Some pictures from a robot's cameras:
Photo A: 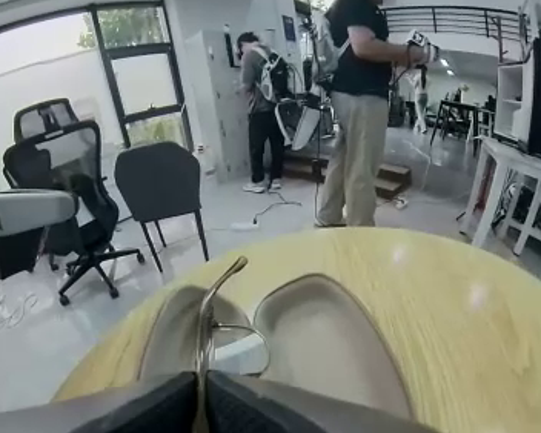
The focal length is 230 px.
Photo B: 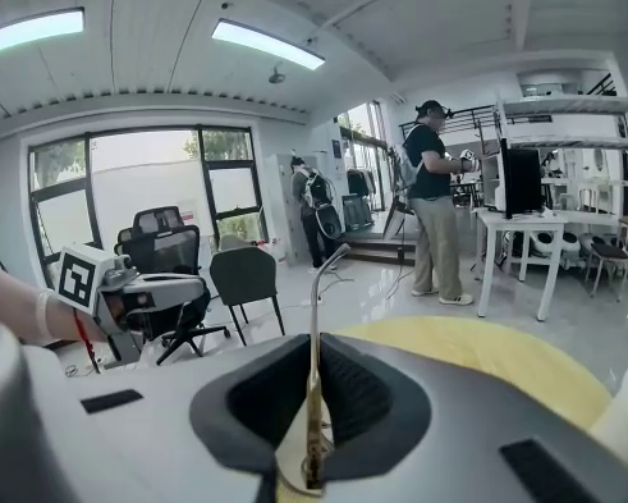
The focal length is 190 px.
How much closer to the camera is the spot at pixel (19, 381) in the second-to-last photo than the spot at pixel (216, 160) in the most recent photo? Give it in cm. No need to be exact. 215 centimeters
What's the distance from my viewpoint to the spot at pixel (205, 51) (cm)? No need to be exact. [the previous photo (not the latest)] around 229 centimeters
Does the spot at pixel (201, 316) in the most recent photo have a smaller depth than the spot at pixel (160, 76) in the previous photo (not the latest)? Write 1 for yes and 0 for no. 1
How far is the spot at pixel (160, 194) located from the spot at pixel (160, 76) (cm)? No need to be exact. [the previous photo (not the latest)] around 243 centimeters
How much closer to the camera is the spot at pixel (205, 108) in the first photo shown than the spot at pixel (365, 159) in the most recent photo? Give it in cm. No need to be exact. 224 centimeters
